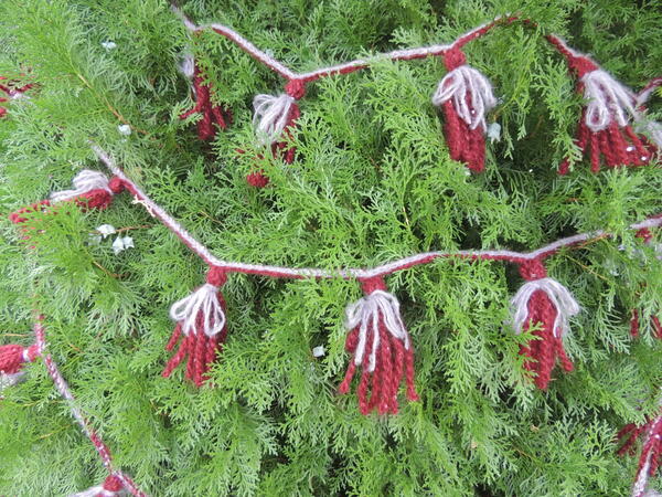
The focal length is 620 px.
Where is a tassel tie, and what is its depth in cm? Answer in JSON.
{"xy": [378, 349], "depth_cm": 45.1}
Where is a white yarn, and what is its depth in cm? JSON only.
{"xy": [372, 318], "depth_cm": 44.9}
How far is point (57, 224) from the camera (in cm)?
47.7
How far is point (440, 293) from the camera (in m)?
0.459
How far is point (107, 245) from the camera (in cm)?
51.2
